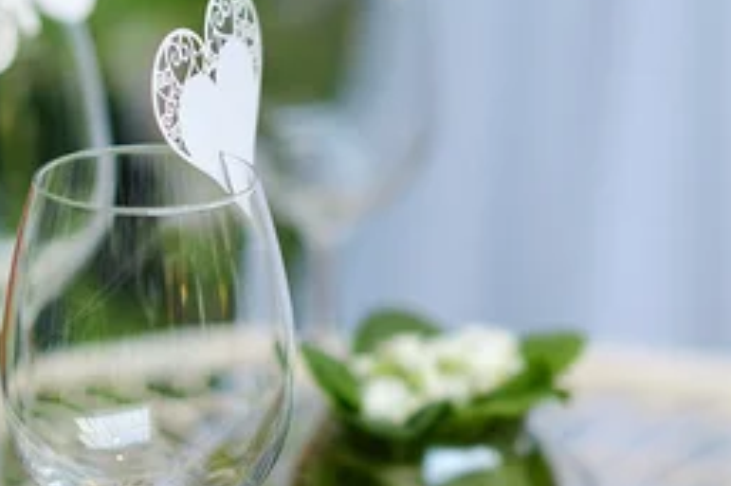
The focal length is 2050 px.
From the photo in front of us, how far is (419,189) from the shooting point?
2.20 metres

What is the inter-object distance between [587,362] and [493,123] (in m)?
0.87

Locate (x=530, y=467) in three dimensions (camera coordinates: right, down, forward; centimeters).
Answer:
(7, 10, 93)

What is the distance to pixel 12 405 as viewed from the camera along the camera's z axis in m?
0.71

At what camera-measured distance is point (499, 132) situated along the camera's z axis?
2.17m

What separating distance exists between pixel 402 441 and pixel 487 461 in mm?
39

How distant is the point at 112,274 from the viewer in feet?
2.27

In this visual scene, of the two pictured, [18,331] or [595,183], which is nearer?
[18,331]

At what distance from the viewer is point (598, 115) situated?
2.09 metres

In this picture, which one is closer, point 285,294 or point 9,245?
point 285,294

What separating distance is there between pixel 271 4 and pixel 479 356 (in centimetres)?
42

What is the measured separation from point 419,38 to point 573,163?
880 millimetres

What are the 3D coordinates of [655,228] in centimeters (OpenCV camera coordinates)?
(30, -2, 209)

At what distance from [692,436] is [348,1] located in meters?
0.35

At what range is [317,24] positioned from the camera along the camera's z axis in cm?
128

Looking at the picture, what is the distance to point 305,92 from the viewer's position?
4.13ft

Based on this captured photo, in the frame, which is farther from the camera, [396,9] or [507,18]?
[507,18]

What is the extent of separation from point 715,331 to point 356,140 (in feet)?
2.88

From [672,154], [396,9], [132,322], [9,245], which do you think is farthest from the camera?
[672,154]

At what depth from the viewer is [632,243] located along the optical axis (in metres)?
2.10

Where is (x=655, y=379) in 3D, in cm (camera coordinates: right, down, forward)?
(18, 9, 129)

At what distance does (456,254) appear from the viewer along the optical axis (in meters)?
2.20

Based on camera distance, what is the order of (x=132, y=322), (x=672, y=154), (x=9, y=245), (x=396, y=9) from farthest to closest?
1. (x=672, y=154)
2. (x=396, y=9)
3. (x=9, y=245)
4. (x=132, y=322)
